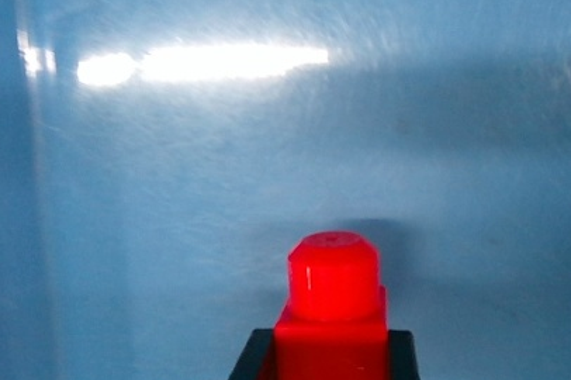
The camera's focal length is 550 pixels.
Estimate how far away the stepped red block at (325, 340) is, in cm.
14.7
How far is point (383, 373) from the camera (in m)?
0.145
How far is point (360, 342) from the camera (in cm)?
14.5
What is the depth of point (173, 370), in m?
0.197
